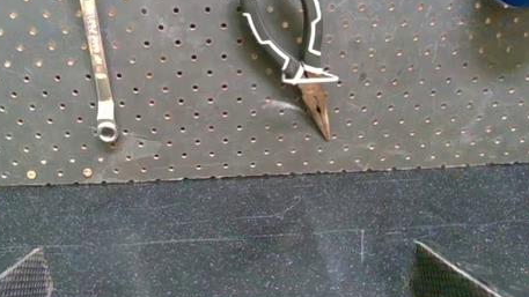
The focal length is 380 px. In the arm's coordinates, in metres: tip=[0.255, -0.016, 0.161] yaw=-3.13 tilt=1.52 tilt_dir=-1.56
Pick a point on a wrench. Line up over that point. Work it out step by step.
Wrench: at (93, 36)
Going straight down, the gripper lands: below the picture
Error right in the picture ≈ -0.116 m
Error up in the picture ≈ 0.223 m
Picture right, in the arm's axes = (cos(yaw), sin(yaw)) = (cos(-3.13), sin(-3.13)) = (-1.000, -0.012)
Picture up, in the arm's axes = (-sin(yaw), cos(yaw)) = (0.012, -1.000)
Move = error right × picture right + error up × picture up = -0.116 × (-1.000, -0.012) + 0.223 × (0.012, -1.000) = (0.119, -0.222) m
Goal = tip + move = (0.255, -0.016) + (0.119, -0.222) = (0.374, -0.238) m
Distance to move = √(0.119² + (-0.222)²) = 0.252 m
Already lined up (within 0.02 m)? 0.252 ≥ 0.02, so no
